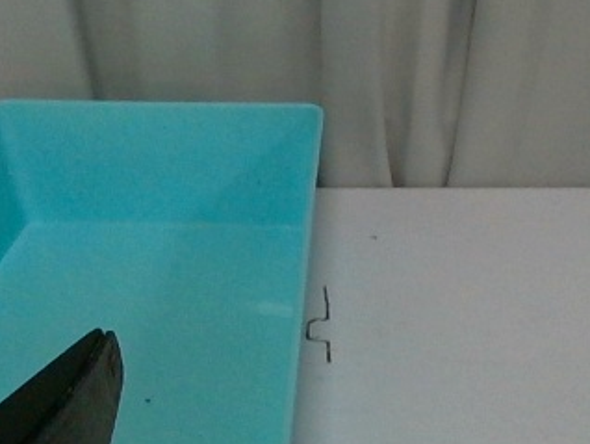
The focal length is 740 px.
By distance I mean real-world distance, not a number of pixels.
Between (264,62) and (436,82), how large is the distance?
0.124m

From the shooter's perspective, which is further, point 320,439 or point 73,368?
point 320,439

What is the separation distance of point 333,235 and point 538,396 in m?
0.204

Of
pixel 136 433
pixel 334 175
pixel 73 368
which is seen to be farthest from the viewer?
pixel 334 175

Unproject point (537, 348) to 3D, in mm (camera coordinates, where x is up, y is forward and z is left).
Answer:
(-80, 465, -154)

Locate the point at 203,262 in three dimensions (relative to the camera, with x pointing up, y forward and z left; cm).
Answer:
(-2.9, 53.7, 6.5)

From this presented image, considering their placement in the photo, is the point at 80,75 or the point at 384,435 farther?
the point at 80,75

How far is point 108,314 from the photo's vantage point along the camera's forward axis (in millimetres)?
493

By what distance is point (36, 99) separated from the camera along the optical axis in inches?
20.68

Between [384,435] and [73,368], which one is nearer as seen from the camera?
[73,368]

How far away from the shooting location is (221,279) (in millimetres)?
520

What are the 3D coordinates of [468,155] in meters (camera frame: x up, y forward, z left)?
(0.051, 0.560, -0.133)

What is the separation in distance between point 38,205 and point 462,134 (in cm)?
31.9

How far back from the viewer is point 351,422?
421 mm

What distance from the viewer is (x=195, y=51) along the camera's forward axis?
1.666 ft

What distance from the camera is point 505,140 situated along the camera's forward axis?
1.798 feet

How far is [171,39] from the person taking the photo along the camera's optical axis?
503 mm

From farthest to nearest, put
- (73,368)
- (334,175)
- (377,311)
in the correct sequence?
1. (334,175)
2. (377,311)
3. (73,368)

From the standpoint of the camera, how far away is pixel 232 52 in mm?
512

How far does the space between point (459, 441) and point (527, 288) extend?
0.488 feet

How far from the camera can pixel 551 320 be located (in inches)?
19.16

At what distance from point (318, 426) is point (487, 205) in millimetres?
268

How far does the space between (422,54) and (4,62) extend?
28.6 centimetres
